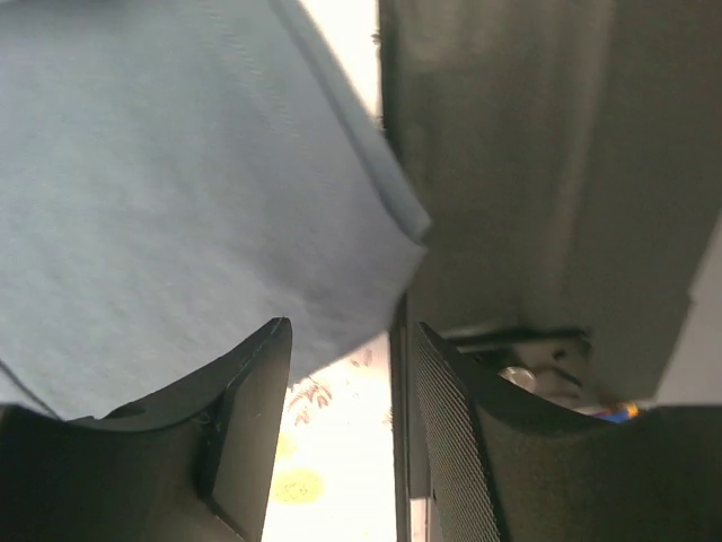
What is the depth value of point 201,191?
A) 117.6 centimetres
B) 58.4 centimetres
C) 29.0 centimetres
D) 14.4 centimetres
D
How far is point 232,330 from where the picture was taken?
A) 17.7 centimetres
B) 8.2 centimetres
A
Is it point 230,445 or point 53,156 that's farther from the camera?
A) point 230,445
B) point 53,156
B
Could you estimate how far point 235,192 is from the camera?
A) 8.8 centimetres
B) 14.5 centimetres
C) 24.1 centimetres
B
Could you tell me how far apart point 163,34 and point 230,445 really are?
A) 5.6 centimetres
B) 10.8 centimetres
B
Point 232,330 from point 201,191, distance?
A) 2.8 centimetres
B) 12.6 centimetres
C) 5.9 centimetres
C
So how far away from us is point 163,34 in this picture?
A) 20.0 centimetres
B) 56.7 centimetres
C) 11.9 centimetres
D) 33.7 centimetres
C
